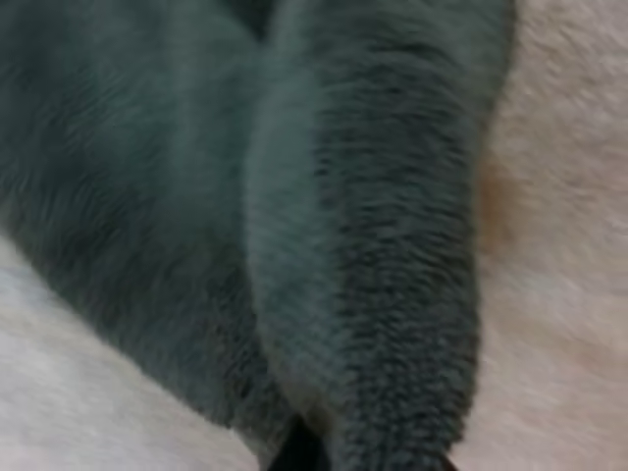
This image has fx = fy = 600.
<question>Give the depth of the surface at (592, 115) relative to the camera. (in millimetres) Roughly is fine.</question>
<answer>224</answer>
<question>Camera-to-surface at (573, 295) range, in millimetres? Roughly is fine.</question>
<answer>251</answer>
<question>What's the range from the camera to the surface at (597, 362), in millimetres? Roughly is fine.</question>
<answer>264</answer>
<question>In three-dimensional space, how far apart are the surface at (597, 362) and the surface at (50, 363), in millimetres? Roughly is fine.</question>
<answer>234</answer>
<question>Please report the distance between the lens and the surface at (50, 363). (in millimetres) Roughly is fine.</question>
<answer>252</answer>
